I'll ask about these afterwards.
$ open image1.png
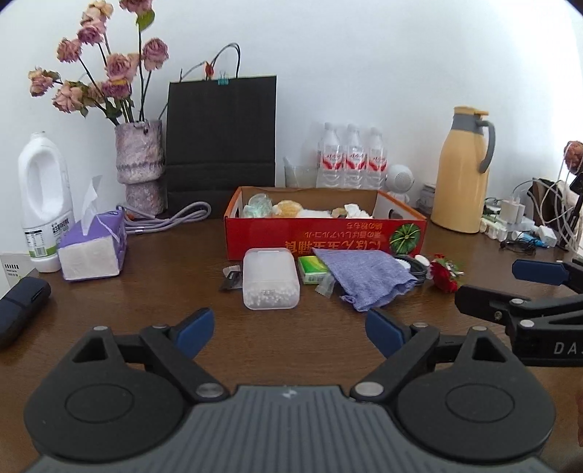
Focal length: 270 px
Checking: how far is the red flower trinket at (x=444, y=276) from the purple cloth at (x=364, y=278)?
4.6 inches
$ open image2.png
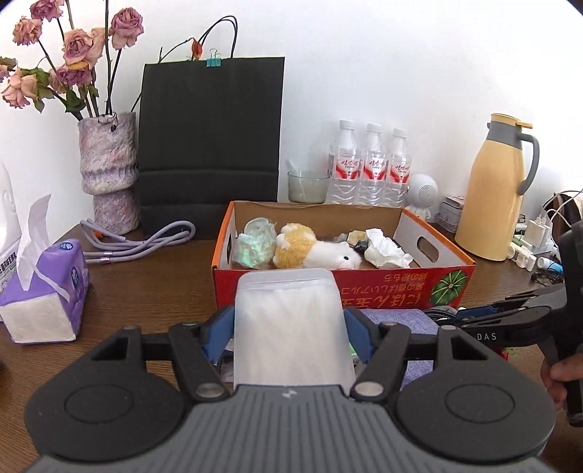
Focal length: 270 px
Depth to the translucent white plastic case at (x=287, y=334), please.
4.9 inches
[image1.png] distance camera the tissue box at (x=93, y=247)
12.3 inches
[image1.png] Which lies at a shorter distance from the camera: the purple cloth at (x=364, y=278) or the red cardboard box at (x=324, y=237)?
the purple cloth
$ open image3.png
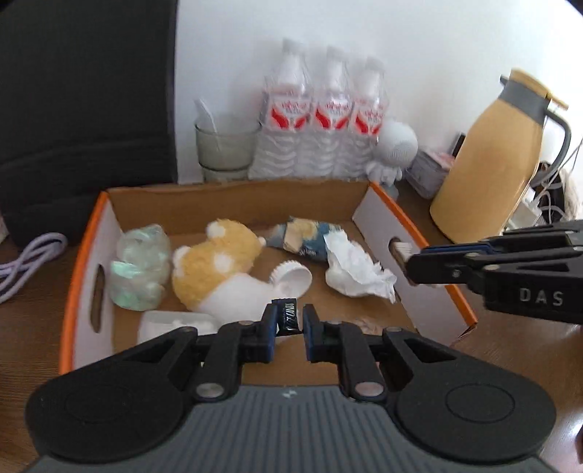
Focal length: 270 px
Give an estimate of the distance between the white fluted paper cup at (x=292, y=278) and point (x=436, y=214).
12.3 inches
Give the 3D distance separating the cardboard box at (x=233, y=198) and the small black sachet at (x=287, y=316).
7.4 inches
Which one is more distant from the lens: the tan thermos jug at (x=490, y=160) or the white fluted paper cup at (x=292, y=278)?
the tan thermos jug
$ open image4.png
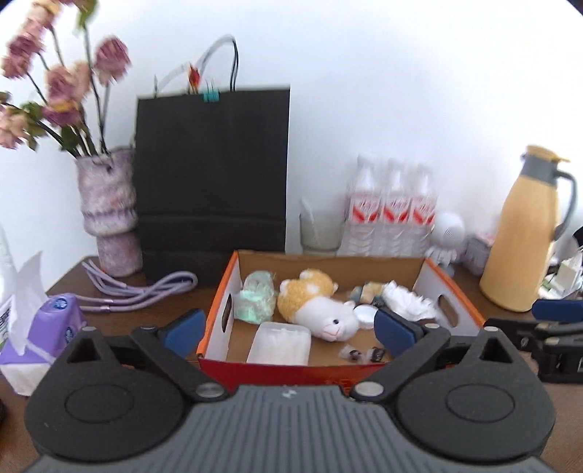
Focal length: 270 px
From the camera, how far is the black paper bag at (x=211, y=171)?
15.2 inches
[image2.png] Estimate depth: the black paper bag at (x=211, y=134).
16.2 inches
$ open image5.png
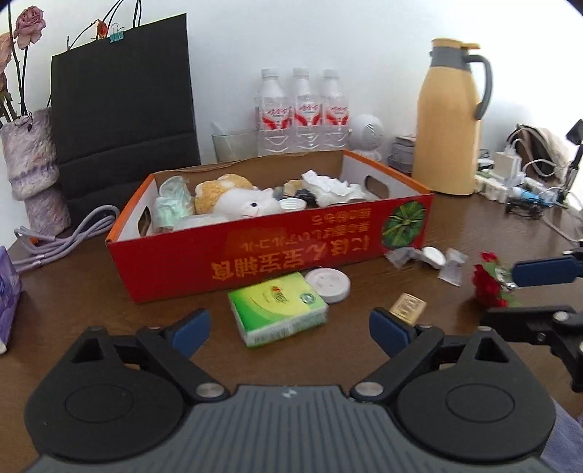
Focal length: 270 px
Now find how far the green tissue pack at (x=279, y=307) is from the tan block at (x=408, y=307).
4.3 inches
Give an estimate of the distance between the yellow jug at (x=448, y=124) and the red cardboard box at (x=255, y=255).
16.5 inches
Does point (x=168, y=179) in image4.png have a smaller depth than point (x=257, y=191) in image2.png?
yes
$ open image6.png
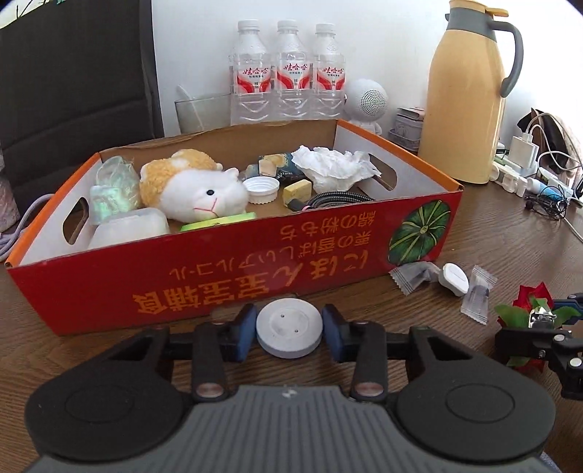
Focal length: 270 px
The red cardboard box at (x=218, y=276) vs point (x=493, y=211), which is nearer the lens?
the red cardboard box at (x=218, y=276)
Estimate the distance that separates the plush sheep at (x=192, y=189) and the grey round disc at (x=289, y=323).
5.5 inches
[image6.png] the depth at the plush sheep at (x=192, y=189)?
8.6 inches
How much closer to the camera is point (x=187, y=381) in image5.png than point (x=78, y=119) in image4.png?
8.7 inches
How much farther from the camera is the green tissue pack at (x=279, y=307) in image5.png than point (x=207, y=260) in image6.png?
2.3 inches
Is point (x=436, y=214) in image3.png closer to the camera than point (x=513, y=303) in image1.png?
no
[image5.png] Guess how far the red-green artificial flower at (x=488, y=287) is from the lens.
7.3 inches
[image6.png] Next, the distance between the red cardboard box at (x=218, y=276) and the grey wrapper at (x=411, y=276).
5.4 inches
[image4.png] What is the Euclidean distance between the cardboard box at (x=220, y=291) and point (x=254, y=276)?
2.2 inches
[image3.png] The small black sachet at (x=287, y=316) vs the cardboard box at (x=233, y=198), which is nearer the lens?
the small black sachet
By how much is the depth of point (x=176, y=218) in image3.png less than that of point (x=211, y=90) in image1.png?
9.0 inches
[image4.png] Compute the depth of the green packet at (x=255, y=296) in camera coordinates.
13.7 inches
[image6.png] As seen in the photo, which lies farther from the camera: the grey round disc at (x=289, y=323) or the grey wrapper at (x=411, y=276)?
the grey wrapper
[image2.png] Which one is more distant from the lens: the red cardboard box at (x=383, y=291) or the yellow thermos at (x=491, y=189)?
the yellow thermos
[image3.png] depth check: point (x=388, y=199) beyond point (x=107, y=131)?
yes
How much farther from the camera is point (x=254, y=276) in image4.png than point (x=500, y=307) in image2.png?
5.4 inches
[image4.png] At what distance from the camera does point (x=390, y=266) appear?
17.1 inches
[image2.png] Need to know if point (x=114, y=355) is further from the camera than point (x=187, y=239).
no
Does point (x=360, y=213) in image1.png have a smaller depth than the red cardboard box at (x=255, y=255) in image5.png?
no
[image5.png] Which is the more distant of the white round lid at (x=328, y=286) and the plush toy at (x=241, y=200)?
the plush toy
